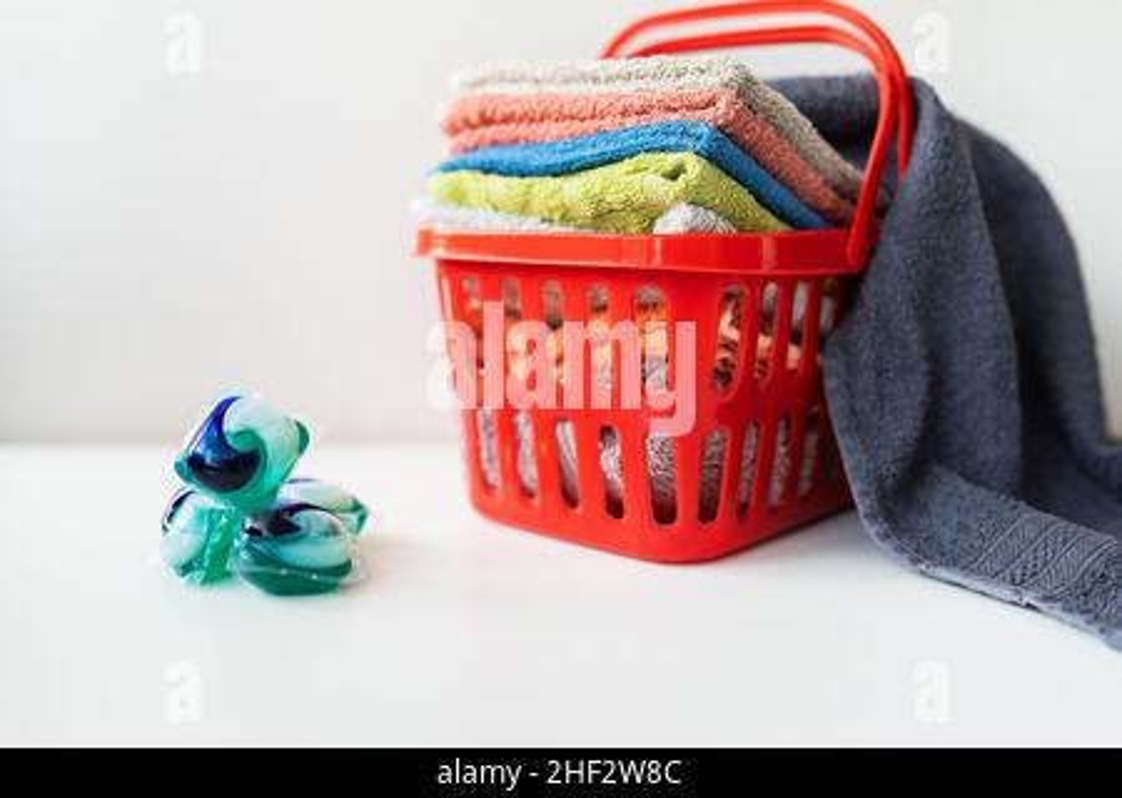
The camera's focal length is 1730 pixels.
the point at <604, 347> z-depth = 0.646 m
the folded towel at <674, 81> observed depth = 0.626 m
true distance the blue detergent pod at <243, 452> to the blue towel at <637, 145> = 0.178 m
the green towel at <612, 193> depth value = 0.621 m
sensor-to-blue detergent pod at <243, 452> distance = 0.590 m
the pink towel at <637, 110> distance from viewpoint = 0.634 m
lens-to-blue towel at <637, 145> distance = 0.625 m
